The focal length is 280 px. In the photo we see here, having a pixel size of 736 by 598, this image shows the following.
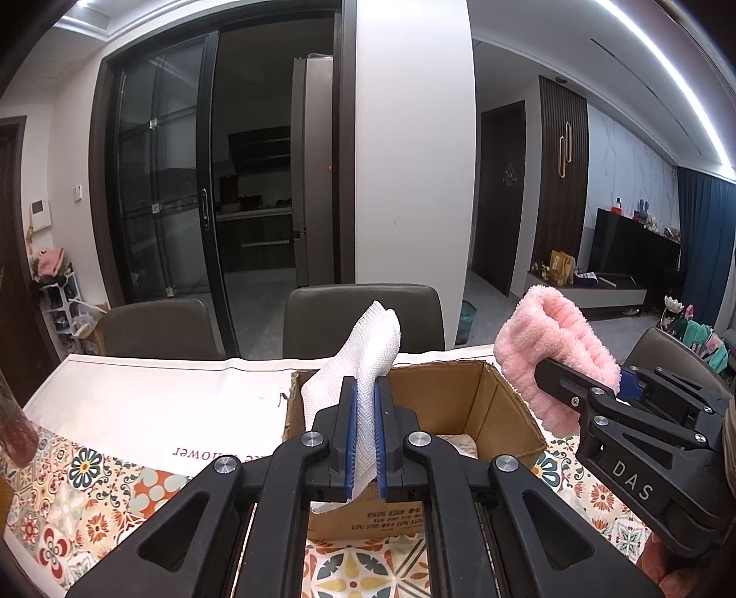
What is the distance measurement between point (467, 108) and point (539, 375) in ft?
4.61

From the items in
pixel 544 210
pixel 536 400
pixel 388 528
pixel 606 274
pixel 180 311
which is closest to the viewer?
pixel 536 400

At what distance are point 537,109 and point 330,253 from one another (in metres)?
2.27

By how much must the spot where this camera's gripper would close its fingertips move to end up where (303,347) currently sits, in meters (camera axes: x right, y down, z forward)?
(-0.137, 0.043, 0.493)

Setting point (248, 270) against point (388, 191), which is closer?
point (388, 191)

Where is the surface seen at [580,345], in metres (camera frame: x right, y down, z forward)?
(0.113, 0.017, 0.116)

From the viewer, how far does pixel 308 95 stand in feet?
3.66

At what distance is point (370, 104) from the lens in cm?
99.9

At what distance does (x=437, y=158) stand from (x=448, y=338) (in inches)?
38.47

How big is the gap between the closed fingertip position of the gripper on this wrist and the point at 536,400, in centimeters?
9.9

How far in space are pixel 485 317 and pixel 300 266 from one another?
5.264ft

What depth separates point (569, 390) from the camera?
102 mm

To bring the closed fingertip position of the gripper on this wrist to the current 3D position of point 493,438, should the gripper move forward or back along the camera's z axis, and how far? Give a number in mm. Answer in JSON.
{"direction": "forward", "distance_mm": 157}

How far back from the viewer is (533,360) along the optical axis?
0.13 m

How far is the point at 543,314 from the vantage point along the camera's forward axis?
0.13m

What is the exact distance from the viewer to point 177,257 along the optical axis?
1.31 meters

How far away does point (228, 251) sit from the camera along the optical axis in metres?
3.01

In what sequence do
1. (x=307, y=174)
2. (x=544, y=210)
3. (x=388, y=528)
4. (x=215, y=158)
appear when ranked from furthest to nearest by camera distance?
(x=215, y=158) > (x=544, y=210) > (x=307, y=174) > (x=388, y=528)

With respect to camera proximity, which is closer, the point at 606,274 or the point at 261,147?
the point at 606,274

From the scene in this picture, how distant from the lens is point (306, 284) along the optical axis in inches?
63.13

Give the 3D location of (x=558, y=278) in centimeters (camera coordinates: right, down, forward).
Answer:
(164.4, -29.2, 198.4)

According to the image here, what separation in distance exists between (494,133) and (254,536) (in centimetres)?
353.4

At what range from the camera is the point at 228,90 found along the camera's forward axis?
225.9 centimetres

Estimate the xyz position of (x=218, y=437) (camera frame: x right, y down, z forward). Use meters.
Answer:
(-0.228, 0.194, 0.367)

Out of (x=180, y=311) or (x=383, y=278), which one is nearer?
(x=180, y=311)

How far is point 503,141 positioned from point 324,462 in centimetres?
333.8

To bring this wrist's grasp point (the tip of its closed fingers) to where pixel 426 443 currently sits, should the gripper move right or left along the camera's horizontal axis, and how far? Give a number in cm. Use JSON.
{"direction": "right", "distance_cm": 1.8}
